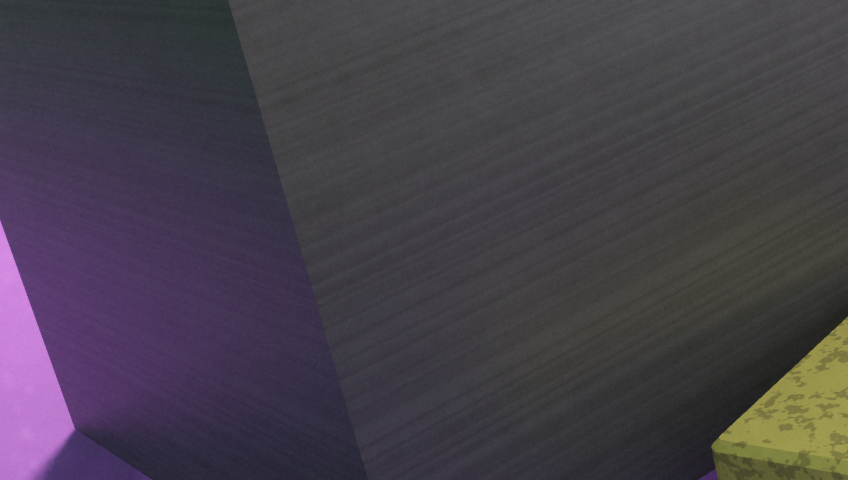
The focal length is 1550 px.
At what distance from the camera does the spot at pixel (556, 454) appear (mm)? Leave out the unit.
348

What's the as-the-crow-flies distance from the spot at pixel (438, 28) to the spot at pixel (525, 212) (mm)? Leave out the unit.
46

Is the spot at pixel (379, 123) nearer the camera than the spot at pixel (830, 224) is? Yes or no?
Yes.

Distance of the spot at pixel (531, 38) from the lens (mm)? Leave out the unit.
327

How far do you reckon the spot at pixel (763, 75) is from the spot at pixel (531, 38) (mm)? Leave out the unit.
70

